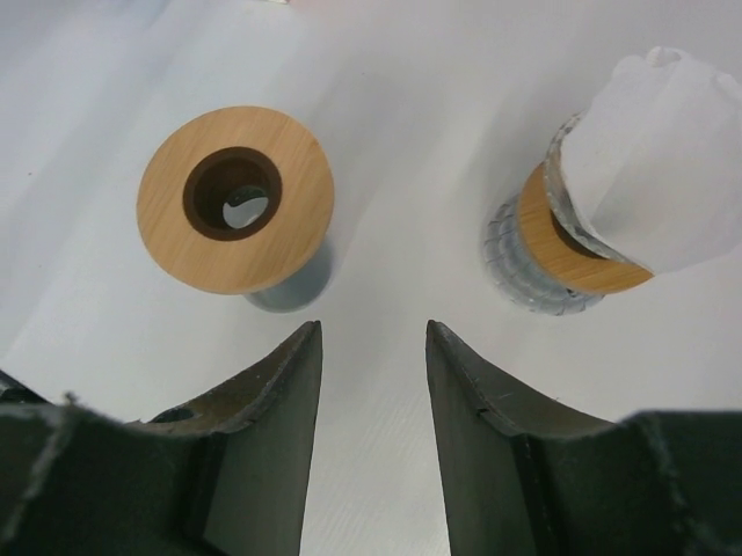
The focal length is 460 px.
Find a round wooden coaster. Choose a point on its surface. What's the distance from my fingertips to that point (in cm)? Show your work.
Where the fingertips would meet: at (372, 332), depth ≈ 14.9 cm
Round wooden coaster: at (233, 155), depth ≈ 27.5 cm
Forward = object depth − fingertip depth = 27.5 − 14.9 = 12.6 cm
Right of the fingertips ≈ -8.6 cm
Down from the fingertips ≈ -9.3 cm
Straight-line distance = √(forward² + right² + down²) = √(12.6² + (-8.6)² + (-9.3)²) = 17.9 cm
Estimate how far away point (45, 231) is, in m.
0.430
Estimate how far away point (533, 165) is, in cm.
40.9
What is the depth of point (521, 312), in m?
0.377
